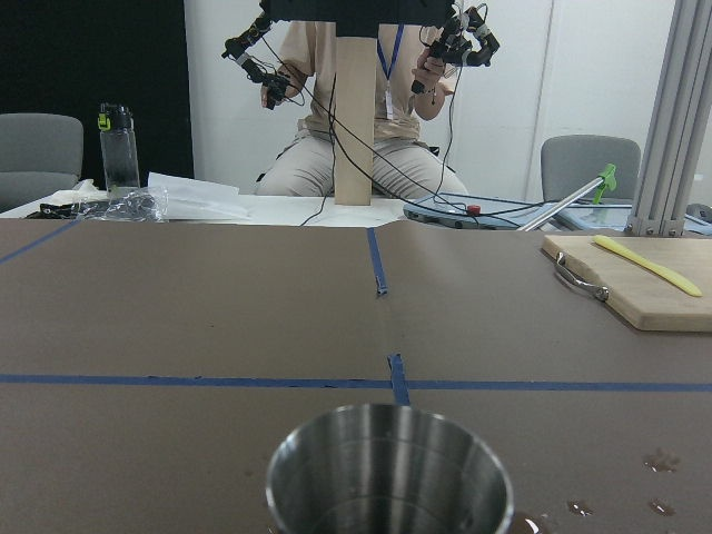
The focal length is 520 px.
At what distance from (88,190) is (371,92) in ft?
2.385

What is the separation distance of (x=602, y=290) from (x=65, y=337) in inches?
18.40

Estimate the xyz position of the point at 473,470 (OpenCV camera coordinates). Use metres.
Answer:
(0.026, 0.044, 0.113)

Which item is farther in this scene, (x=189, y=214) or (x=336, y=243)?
(x=189, y=214)

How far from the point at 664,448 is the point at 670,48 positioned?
558 millimetres

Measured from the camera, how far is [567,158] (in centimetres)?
205.2

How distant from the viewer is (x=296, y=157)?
5.115 ft

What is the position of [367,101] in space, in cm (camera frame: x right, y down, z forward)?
(2.7, -40.6, 124.9)

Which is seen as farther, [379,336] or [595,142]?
[595,142]

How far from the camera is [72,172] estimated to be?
2264 millimetres

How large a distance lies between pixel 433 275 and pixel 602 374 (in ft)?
0.701

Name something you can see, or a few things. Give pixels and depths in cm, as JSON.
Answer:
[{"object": "seated person", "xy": [395, 120], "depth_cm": 169.5}]

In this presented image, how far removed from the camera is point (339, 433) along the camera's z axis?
122 millimetres

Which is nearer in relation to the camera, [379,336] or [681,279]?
[379,336]

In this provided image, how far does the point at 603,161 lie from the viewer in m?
2.091

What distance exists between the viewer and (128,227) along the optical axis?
0.686 m

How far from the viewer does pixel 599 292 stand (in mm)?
495

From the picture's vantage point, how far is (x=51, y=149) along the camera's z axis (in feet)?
7.305
